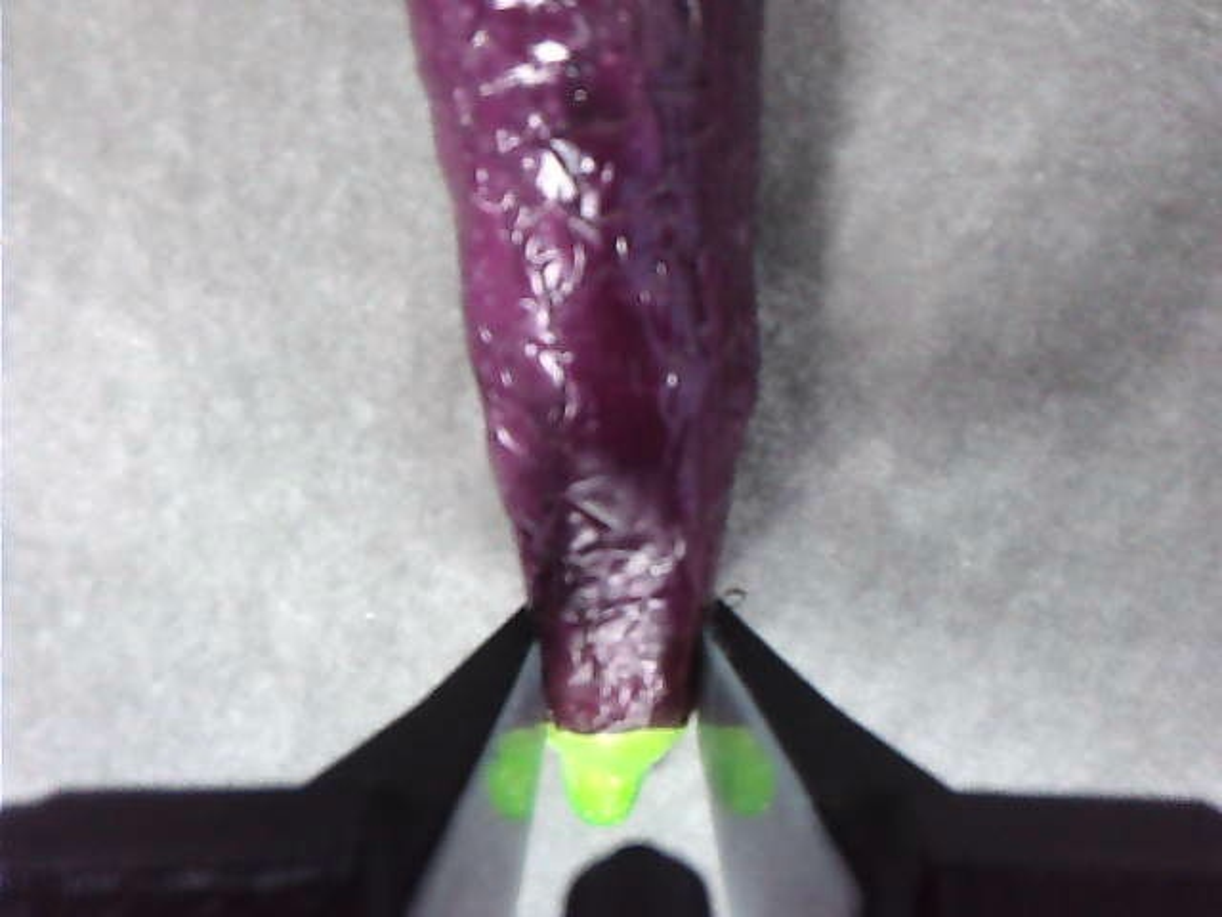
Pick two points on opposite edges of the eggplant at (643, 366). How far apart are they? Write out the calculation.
Actual size ≈ 3.4 cm
Endpoints: (474, 366), (757, 366)
Size in pixels = 757 - 474 = 283 px
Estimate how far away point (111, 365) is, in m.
0.150
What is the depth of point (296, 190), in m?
0.136
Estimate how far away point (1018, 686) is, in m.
0.134
